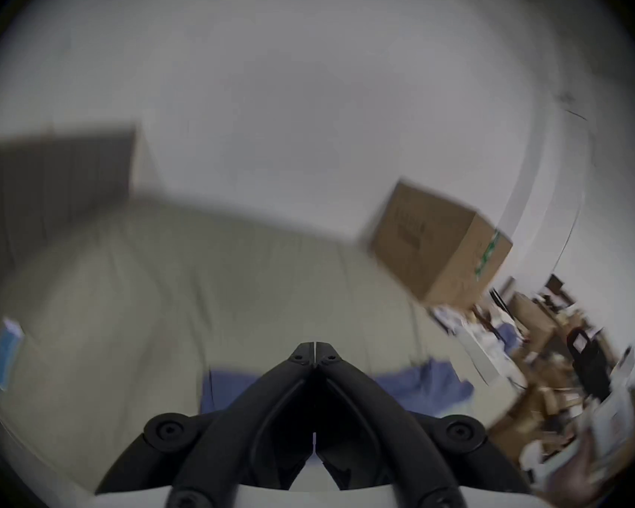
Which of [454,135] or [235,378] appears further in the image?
[454,135]

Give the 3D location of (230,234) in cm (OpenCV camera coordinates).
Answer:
(-34.7, -7.7, 80.3)

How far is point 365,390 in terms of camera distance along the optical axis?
0.064 m

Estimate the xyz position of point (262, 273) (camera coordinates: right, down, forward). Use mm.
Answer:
(-175, 61, 653)

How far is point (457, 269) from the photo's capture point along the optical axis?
2.783 ft

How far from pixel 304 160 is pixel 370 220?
57.0 centimetres

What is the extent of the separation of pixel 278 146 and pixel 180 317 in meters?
0.914

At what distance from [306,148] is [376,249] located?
2.399 ft

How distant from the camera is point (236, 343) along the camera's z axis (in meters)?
0.389

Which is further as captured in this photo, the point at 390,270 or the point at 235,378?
the point at 390,270

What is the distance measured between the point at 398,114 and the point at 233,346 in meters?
1.364

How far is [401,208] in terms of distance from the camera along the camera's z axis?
45.74 inches

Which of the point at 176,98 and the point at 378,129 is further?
the point at 378,129

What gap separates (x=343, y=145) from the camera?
105.4cm

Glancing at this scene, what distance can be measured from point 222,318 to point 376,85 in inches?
51.53

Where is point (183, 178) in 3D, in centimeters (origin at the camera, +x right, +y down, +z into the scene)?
(-69.5, -39.1, 91.7)

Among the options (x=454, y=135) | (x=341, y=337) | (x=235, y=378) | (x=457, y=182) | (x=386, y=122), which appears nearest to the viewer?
(x=235, y=378)

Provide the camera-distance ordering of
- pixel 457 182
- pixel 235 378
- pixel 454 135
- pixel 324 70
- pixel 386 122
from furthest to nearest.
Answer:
pixel 457 182 > pixel 454 135 > pixel 386 122 > pixel 324 70 > pixel 235 378

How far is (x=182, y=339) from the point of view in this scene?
33.6cm

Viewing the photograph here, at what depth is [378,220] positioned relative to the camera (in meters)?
1.355

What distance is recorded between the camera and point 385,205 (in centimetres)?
130.8

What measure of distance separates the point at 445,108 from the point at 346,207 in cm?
101.2

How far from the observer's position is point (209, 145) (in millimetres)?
879
